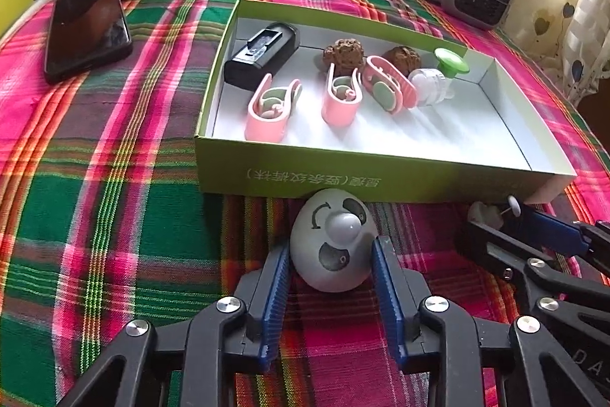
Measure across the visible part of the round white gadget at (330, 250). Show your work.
Actual size ≈ 4.2 cm
Endpoints: (323, 291), (342, 190)
Apparent size = √((342 - 323)² + (291 - 190)²) = 103 px
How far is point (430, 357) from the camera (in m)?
0.06
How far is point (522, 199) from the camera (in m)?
0.18
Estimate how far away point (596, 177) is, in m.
0.26
